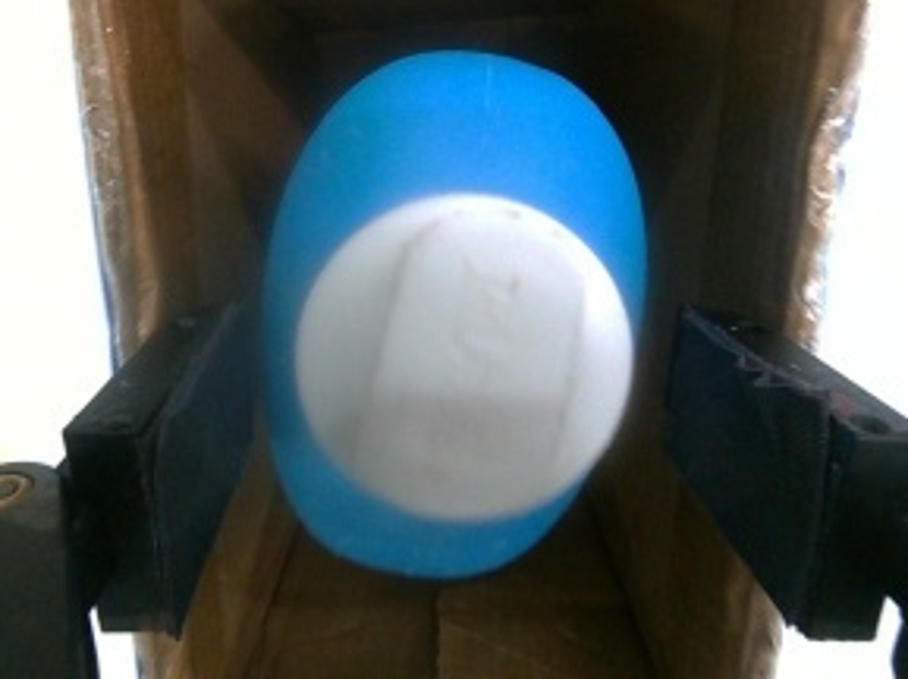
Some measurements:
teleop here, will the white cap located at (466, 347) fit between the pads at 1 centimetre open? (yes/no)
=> no
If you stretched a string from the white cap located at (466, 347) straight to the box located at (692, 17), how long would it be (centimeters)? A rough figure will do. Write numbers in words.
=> nine centimetres
